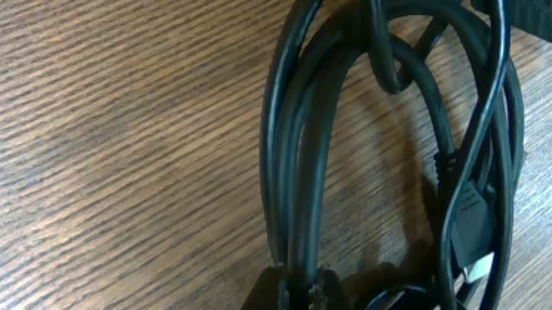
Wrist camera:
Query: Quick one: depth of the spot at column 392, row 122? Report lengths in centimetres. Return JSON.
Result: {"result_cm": 17.2}
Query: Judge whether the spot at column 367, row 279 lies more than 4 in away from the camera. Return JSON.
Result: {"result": true}
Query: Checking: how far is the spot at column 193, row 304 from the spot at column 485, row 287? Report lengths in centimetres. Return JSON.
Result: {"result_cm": 11.6}
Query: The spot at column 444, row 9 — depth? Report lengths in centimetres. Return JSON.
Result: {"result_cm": 13.2}
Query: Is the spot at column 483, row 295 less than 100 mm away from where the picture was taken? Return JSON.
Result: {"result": false}
